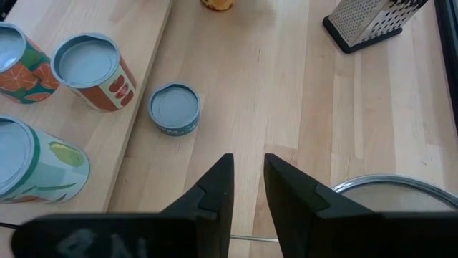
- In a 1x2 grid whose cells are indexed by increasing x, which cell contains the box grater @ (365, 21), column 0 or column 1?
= column 1
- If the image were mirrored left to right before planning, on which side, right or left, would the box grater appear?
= left
